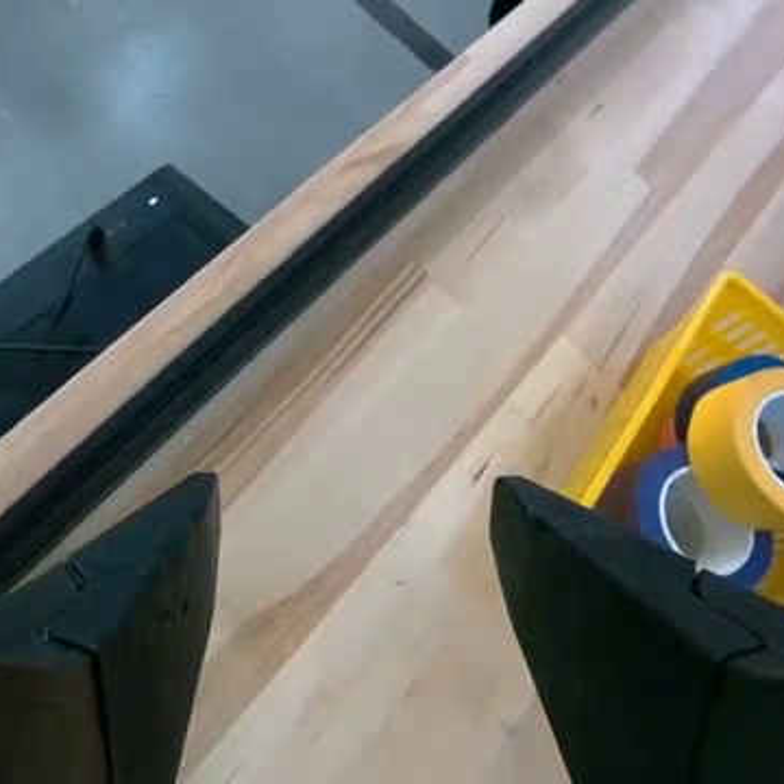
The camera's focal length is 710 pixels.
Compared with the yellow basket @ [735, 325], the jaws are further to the left in the image.
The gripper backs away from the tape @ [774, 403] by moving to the left.
